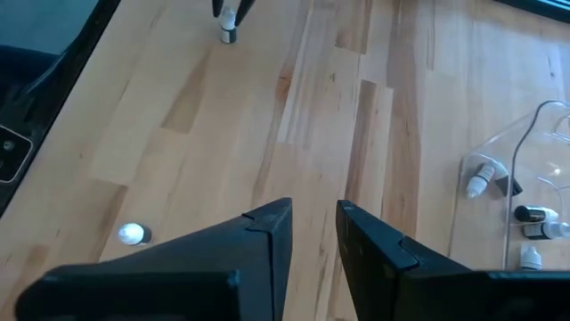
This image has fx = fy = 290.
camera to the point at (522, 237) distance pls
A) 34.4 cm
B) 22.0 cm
A
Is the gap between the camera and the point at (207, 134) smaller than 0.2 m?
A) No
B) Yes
A
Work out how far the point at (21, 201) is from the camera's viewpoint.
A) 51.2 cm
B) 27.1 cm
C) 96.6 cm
B
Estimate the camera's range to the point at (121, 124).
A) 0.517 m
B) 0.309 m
B
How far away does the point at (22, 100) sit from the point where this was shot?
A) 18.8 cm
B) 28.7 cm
B
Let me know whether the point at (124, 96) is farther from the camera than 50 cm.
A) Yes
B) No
B
